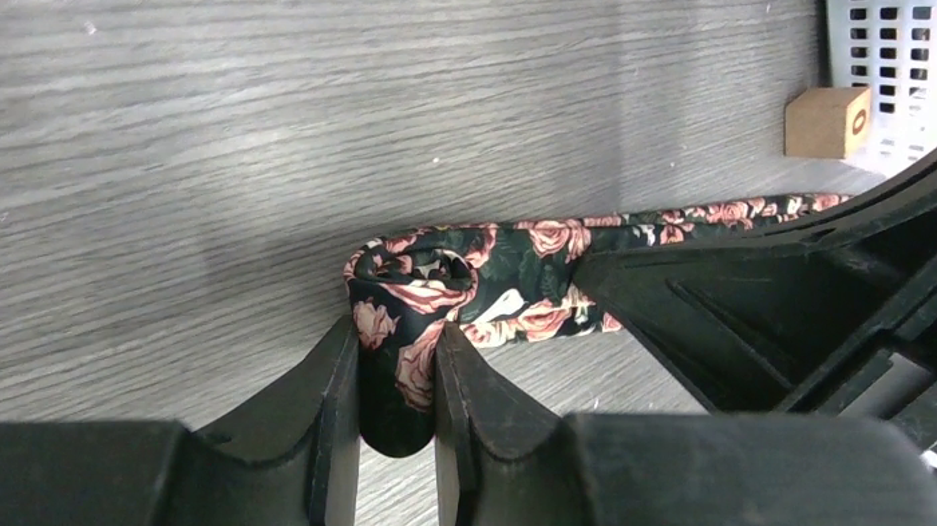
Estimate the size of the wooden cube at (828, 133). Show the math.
Physical span ≈ 3.7 cm
Edges: (828, 89), (828, 158)
Span in the image = 158 − 89 = 69 px
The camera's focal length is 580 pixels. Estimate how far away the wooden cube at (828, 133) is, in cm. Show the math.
Depth = focal length × physical span / span in the image = 580 × 3.7 / 69 = 31.1 cm
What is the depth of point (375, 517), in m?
0.191
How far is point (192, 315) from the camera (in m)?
0.142
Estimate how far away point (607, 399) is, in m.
0.264
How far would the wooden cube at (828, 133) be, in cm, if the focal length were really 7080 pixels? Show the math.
Depth = focal length × physical span / span in the image = 7080 × 3.7 / 69 = 379.7 cm
